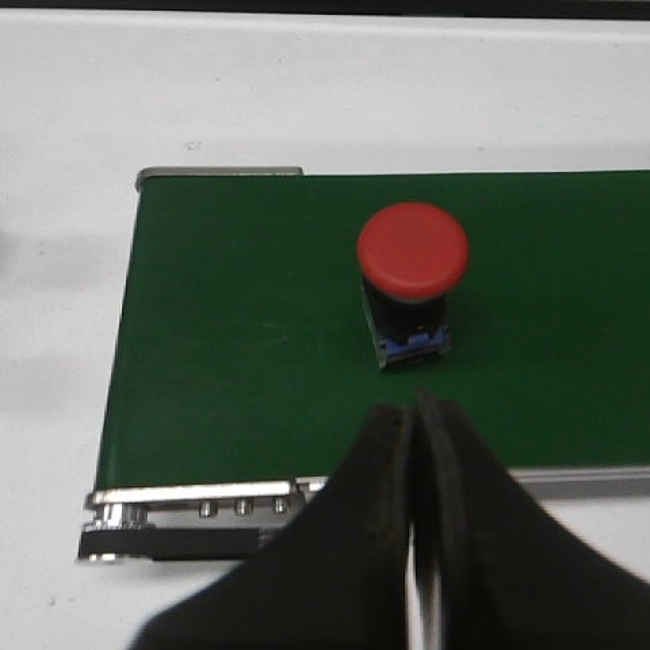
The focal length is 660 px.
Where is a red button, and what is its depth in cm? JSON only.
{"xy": [413, 247], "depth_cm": 22.9}
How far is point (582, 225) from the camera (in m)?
0.326
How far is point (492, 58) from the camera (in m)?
0.467
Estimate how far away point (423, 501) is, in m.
0.105
